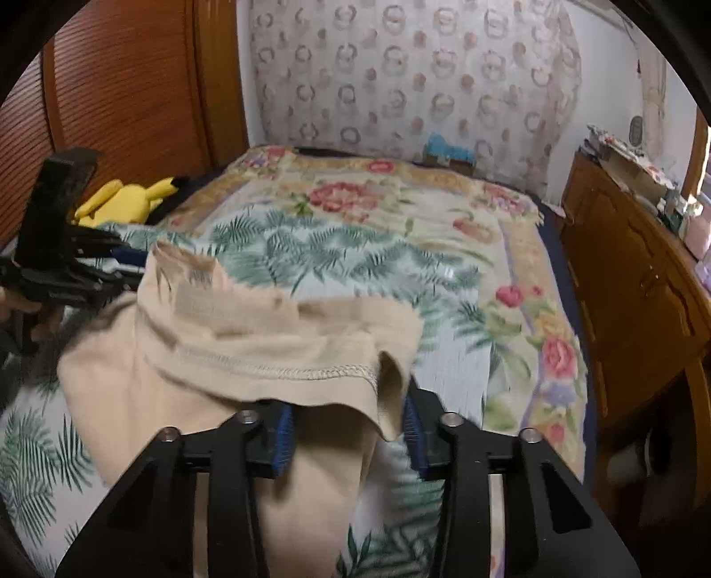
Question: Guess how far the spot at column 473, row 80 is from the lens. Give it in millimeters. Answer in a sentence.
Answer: The spot at column 473, row 80 sits 1155 millimeters from the camera.

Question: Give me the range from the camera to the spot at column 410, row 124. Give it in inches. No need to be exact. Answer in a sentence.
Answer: The range from the camera to the spot at column 410, row 124 is 60 inches.

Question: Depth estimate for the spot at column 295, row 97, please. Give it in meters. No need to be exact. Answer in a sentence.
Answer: In this image, the depth of the spot at column 295, row 97 is roughly 1.60 meters.

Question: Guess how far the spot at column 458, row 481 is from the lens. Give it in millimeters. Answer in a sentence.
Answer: The spot at column 458, row 481 is at a depth of 49 millimeters.

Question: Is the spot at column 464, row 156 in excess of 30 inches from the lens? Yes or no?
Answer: Yes.

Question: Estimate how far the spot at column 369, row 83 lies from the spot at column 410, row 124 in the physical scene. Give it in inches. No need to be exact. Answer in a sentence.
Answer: In the real scene, the spot at column 410, row 124 and the spot at column 369, row 83 are separated by 15 inches, point to point.

